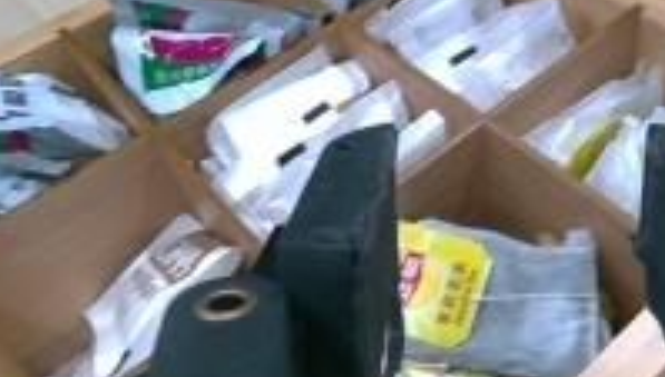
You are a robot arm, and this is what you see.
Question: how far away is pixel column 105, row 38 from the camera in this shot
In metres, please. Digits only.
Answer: 0.273

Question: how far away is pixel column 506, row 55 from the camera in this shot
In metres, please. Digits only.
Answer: 0.235

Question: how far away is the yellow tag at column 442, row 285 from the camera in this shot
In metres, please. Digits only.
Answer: 0.184

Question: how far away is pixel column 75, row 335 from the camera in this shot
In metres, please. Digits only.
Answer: 0.252

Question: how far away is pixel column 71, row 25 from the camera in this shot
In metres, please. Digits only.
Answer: 0.269

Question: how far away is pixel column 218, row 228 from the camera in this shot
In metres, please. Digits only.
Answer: 0.214

